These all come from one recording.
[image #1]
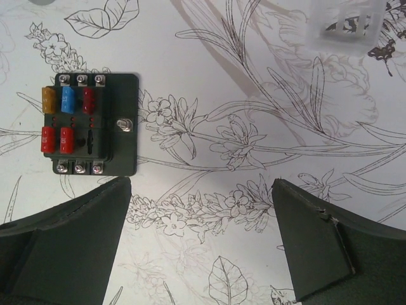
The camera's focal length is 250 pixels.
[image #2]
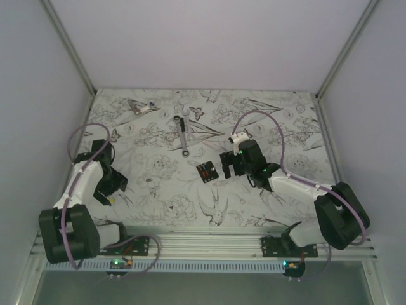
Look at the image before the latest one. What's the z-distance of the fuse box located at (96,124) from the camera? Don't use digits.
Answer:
One hundred ninety-two millimetres
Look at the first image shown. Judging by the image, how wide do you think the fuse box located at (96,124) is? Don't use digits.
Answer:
Seventy-two millimetres
